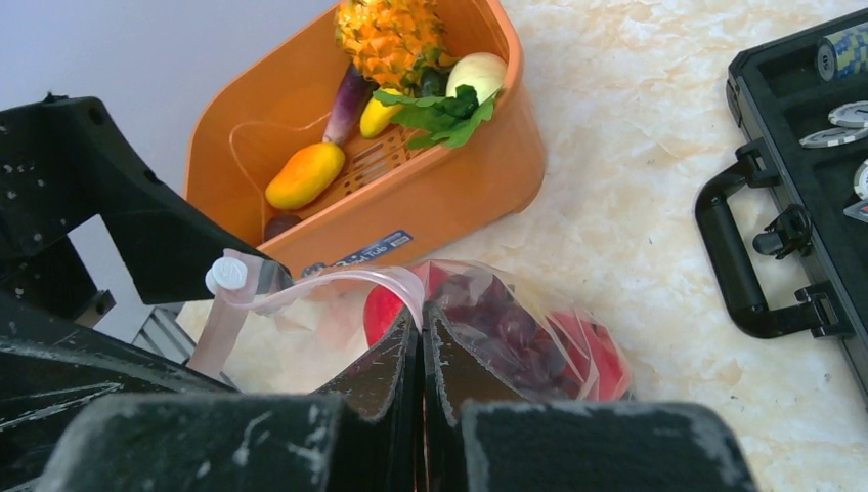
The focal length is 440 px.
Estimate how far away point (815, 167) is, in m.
0.319
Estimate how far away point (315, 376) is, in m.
0.518
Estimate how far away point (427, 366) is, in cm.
9.7
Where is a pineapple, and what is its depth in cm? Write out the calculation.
Position in the image: (390, 30)
Endpoints: (342, 47), (444, 47)
Size in the image = 444 − 342 = 102 px
Real size ≈ 10.0 cm
Depth = focal length × real size / size in the image = 440 × 10.0 / 102 = 43.1 cm
